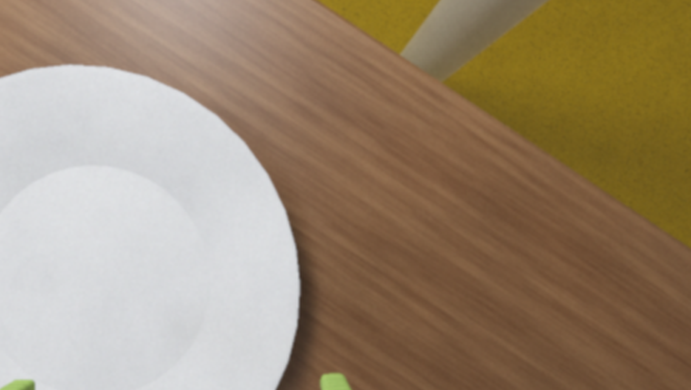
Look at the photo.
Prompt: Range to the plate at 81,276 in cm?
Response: 18.4 centimetres

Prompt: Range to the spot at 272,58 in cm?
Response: 19.6 centimetres

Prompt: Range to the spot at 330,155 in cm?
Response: 19.9 centimetres

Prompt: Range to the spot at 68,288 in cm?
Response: 18.3 centimetres

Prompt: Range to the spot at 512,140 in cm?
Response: 20.8 centimetres

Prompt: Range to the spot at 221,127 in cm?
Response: 17.5 centimetres

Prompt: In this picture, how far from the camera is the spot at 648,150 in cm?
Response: 113.9 centimetres

